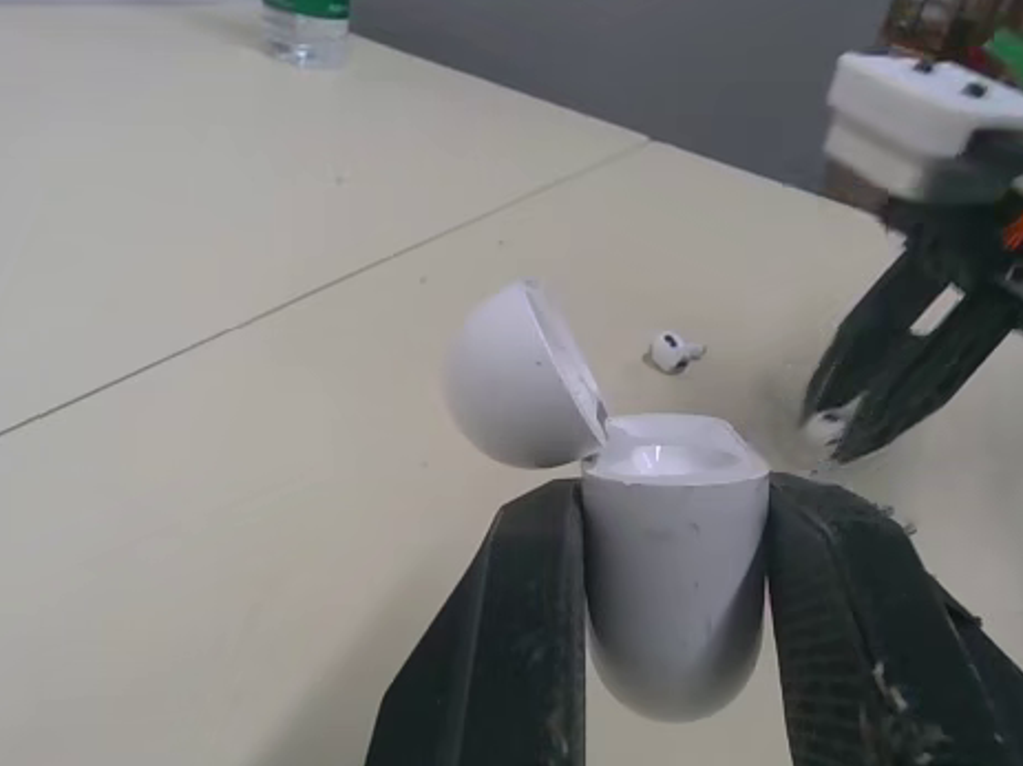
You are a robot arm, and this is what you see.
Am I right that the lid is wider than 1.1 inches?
No.
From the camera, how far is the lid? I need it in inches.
3.6
